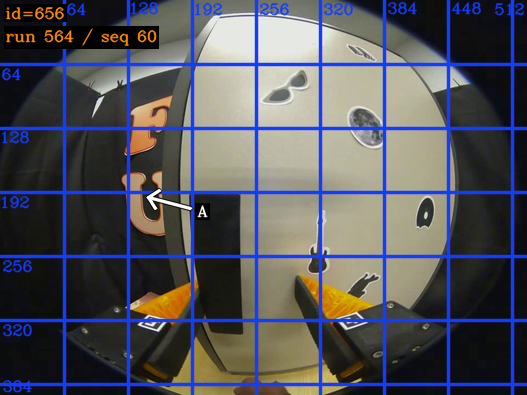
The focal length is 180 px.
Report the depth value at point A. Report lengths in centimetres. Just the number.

60.3

